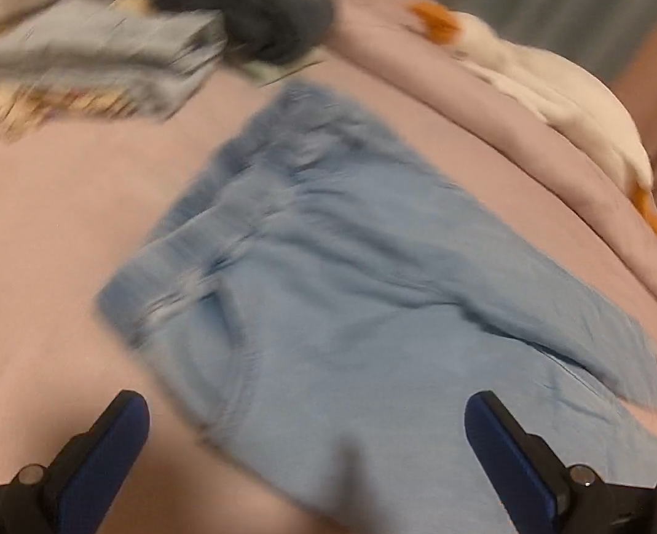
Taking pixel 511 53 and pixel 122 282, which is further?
pixel 511 53

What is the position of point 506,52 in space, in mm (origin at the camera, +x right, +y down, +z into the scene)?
(325, -391, 547)

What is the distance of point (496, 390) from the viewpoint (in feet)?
0.750

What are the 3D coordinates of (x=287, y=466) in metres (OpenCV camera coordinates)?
(-0.019, 0.095, 0.161)

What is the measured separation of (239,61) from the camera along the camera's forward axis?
1.124 ft

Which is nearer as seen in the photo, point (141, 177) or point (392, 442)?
point (392, 442)

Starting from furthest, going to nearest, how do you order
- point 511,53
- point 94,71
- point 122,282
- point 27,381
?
point 511,53 > point 94,71 > point 122,282 > point 27,381

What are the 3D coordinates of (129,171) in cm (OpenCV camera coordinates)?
(-13.1, -6.5, 22.0)

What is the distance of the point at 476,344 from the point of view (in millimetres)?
242

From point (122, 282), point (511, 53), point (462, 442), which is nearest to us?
point (122, 282)

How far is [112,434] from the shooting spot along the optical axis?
8.1cm

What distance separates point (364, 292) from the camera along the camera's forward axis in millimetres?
229

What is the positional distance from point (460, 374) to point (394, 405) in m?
0.056

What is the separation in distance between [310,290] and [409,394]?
83 millimetres

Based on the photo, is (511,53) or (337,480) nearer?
(337,480)

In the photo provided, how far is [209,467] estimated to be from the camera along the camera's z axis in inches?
5.85

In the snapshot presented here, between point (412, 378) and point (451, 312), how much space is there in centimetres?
6.1

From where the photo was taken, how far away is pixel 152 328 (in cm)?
17.2

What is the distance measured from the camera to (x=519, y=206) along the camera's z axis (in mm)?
389

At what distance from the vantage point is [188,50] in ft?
0.898

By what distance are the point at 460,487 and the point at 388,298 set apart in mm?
126

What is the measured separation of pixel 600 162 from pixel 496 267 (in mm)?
479

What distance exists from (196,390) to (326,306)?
0.285 feet
